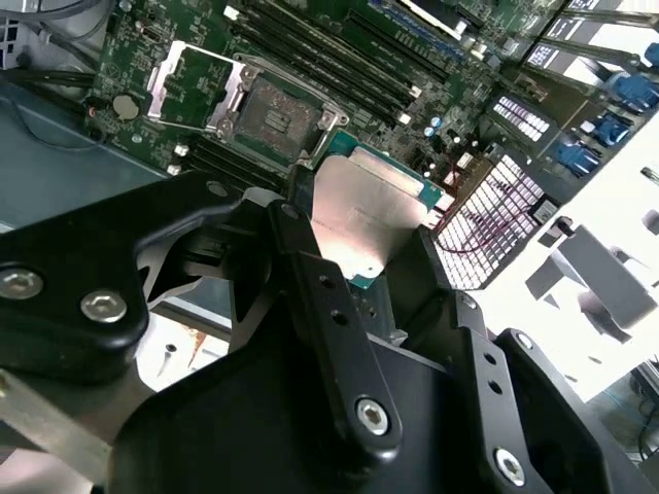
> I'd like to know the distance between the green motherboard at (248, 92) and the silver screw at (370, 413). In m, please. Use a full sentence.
As the crow flies, the green motherboard at (248, 92) to the silver screw at (370, 413) is 0.310 metres.
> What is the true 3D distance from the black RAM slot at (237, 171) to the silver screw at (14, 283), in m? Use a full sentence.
A string stretched from the black RAM slot at (237, 171) to the silver screw at (14, 283) would measure 0.312 metres.
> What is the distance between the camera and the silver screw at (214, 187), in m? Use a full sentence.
The distance from the camera to the silver screw at (214, 187) is 0.105 metres.
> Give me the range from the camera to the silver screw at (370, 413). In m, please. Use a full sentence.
Looking through the camera, the silver screw at (370, 413) is about 0.063 metres away.
